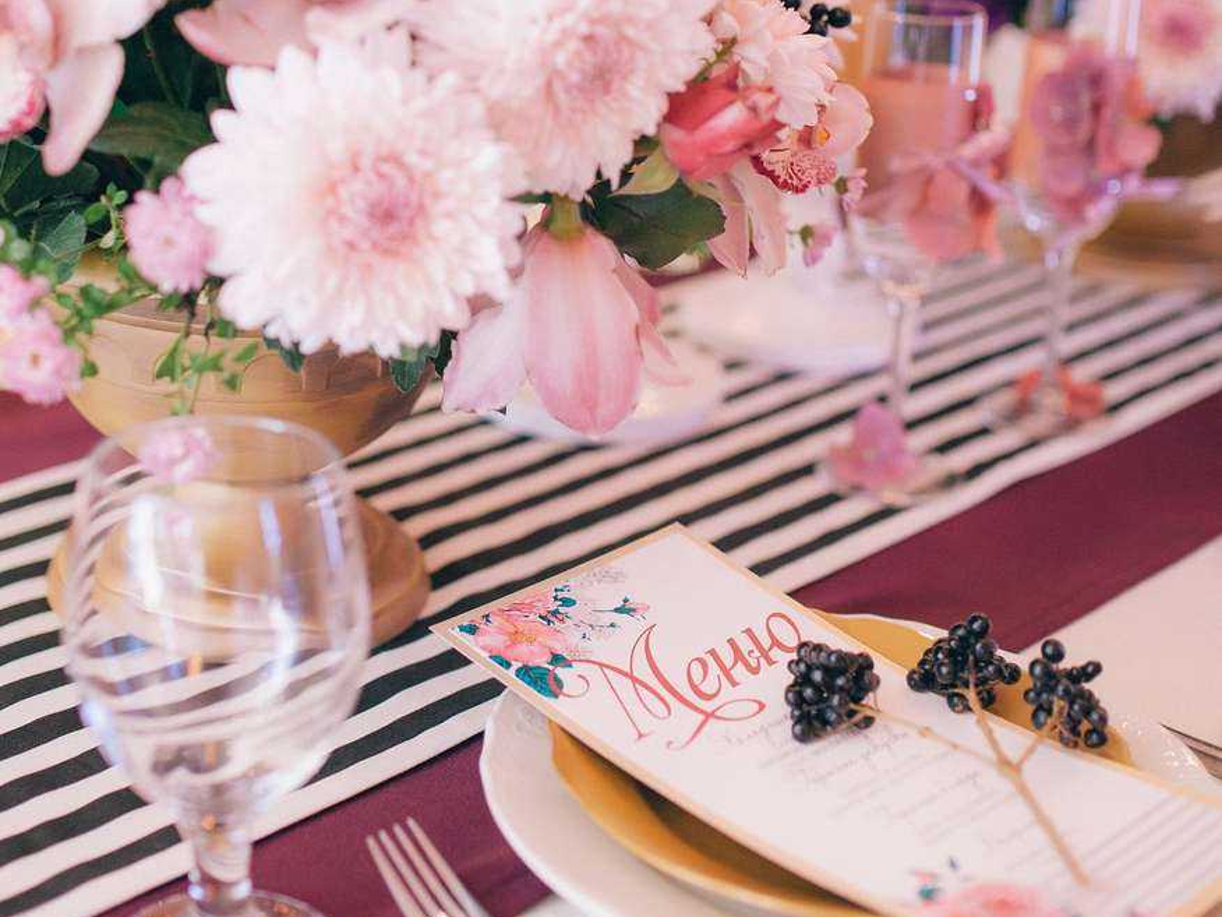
| the gold footed vase est. width (cm) | 14.1 |
| the gold footed vase depth from viewpoint (cm) | 103.1 |
| depth of the clear wine glass at 218,690 (cm) | 84.6 |
| camera depth of the gold tray (cm) | 93.1 |
